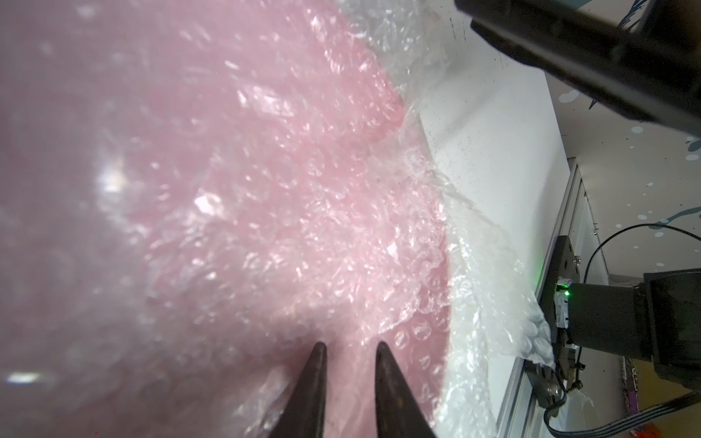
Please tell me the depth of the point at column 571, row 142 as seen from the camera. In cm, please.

It's 44.8 cm away.

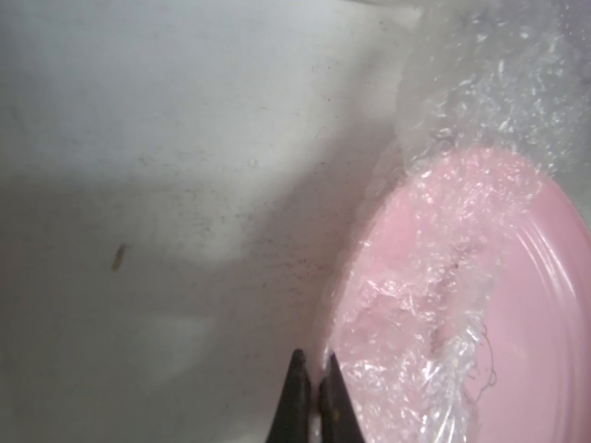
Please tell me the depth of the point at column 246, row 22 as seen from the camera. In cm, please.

It's 10.9 cm away.

